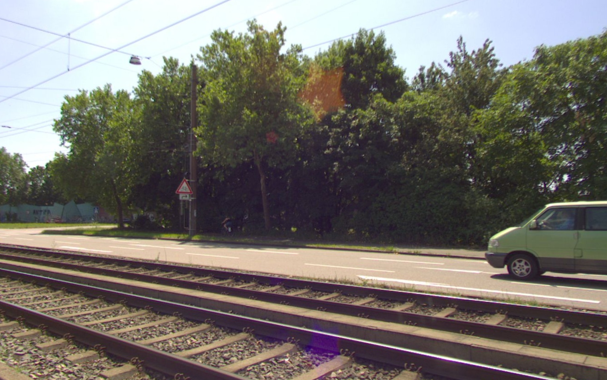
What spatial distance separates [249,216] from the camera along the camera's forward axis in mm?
36459

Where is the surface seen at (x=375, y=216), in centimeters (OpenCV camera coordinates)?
(405, 149, 2610)

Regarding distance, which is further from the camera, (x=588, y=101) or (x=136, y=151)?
(x=136, y=151)

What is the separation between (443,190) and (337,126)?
28.5 feet

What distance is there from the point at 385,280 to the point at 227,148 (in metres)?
20.4

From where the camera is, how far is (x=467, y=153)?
26.1 m

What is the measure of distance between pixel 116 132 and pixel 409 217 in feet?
92.9

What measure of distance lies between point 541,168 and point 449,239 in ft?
16.5

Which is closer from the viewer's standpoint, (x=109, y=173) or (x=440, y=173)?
(x=440, y=173)

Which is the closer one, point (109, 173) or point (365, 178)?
point (365, 178)

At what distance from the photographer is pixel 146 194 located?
4217cm

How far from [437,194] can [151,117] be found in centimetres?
2576

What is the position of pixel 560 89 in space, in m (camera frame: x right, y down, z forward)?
(10.29, -3.91, 19.31)

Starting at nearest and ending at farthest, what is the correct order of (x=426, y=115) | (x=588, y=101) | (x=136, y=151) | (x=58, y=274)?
(x=58, y=274) < (x=588, y=101) < (x=426, y=115) < (x=136, y=151)

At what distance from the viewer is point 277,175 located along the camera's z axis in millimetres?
39626

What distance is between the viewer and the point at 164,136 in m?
37.3

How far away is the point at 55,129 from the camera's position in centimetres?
4636

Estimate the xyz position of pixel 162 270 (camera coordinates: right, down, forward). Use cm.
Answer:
(-356, 197, 1128)

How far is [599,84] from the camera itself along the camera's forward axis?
1903 cm

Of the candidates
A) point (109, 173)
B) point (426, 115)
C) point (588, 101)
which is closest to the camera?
point (588, 101)

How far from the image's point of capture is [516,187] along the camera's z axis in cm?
2177

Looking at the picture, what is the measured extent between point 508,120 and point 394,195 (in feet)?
23.4

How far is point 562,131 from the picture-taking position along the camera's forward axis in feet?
65.6
